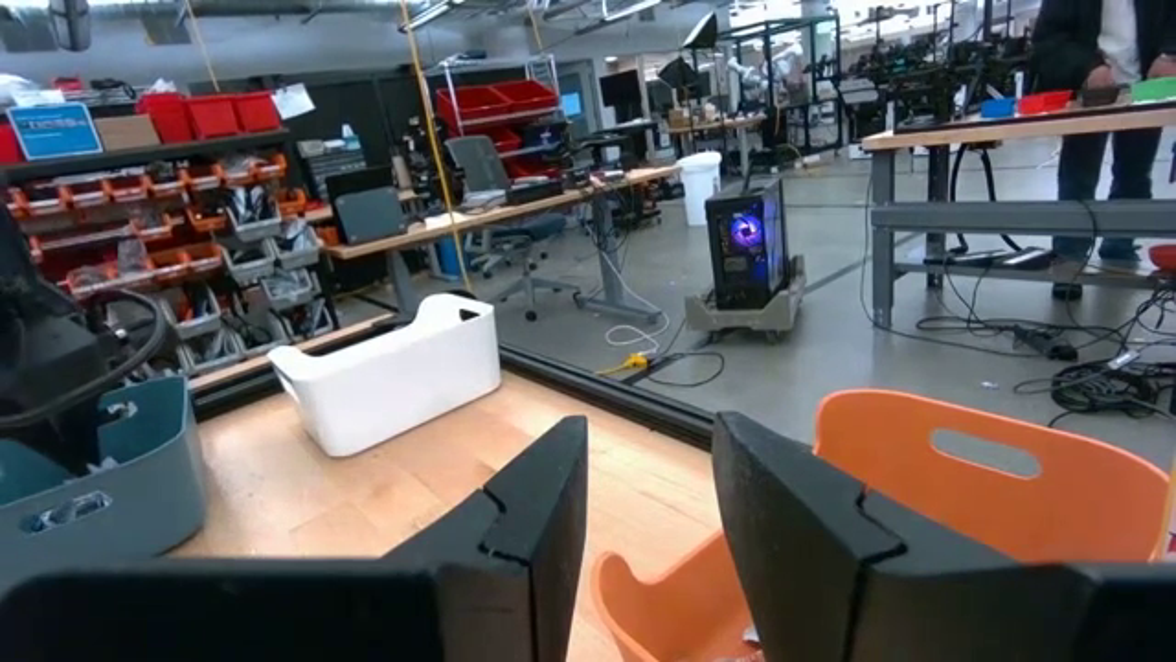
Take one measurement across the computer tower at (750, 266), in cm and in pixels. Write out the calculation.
Physical size ~ 53.2 cm
Endpoints: (743, 191), (755, 308)
Size in the image = sqrt((755 - 743)**2 + (308 - 191)**2) = 118 px
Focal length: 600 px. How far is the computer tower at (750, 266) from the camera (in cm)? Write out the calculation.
Depth = focal length * physical size / size in the image = 600 * 53.2 / 118 = 270.5 cm
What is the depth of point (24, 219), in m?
2.074
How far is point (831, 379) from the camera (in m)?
2.296
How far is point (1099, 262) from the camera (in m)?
2.121
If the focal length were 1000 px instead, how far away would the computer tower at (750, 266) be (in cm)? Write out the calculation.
Depth = focal length * physical size / size in the image = 1000 * 53.2 / 118 = 450.8 cm
